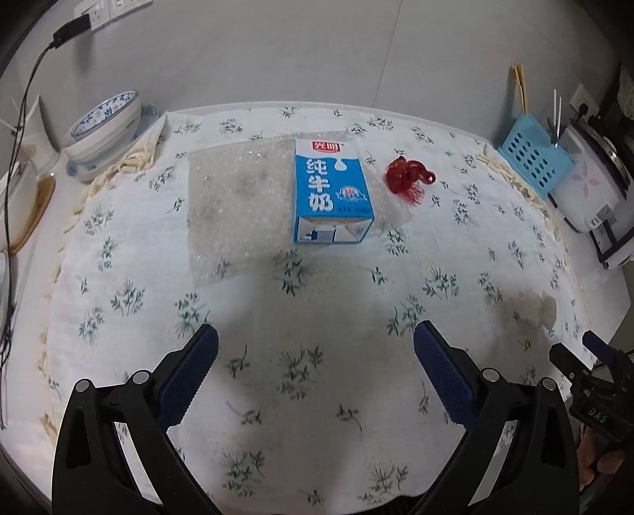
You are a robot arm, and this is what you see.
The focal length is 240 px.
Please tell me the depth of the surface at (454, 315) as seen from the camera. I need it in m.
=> 0.211 m
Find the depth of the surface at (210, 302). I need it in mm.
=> 195 mm
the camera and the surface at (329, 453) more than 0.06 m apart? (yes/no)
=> yes
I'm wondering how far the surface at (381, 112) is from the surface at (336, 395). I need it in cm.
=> 44.0 cm
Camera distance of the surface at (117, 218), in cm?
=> 22.3 cm
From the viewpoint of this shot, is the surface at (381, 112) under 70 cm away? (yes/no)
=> yes
